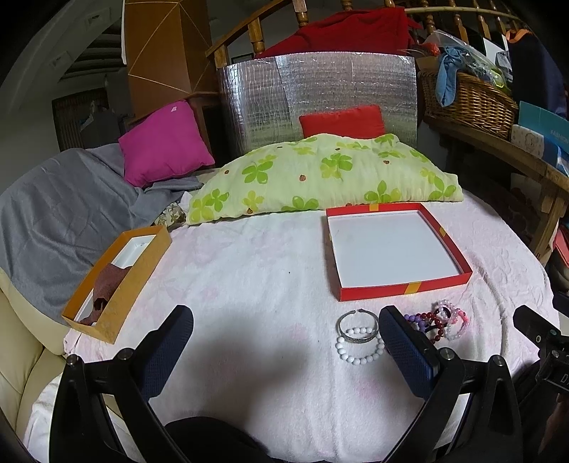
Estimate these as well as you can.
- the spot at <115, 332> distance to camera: 32 centimetres
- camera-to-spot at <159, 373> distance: 7 centimetres
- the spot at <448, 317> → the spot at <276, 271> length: 33 centimetres
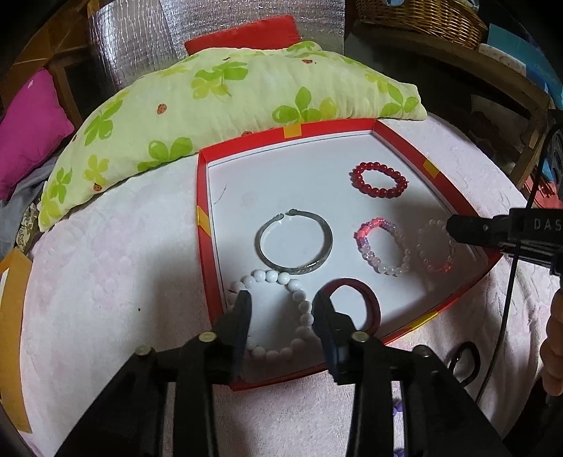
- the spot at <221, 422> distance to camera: 11 centimetres
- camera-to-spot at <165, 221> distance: 22 centimetres
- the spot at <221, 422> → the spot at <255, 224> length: 17 centimetres
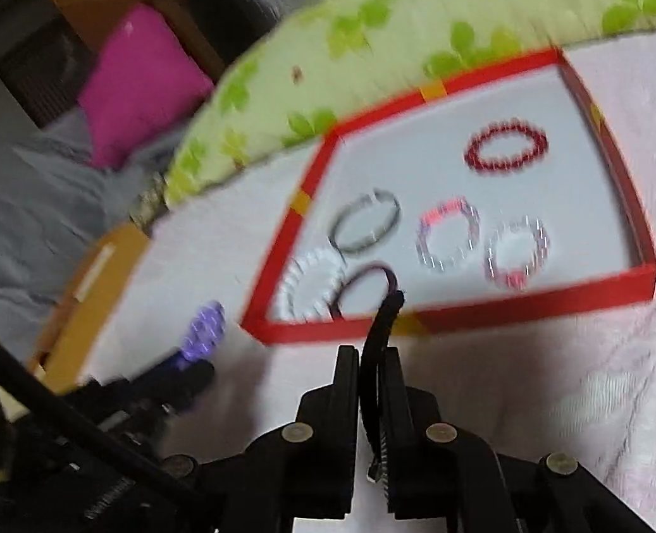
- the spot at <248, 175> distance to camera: 57 centimetres
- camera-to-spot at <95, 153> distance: 85 centimetres
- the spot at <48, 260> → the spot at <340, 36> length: 75 centimetres
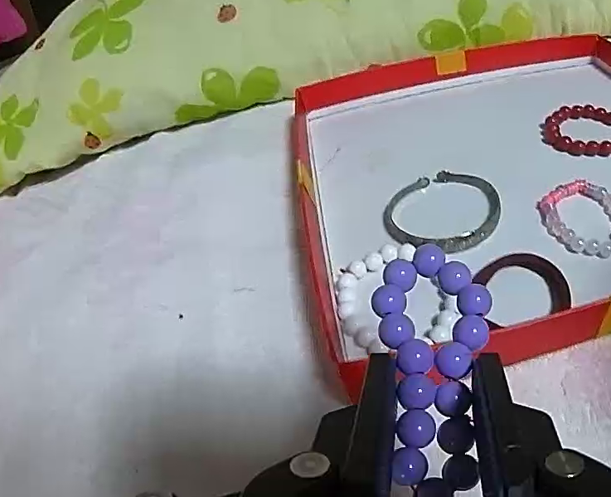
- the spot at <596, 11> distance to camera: 40 centimetres
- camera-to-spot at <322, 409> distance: 21 centimetres
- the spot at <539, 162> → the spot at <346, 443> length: 25 centimetres
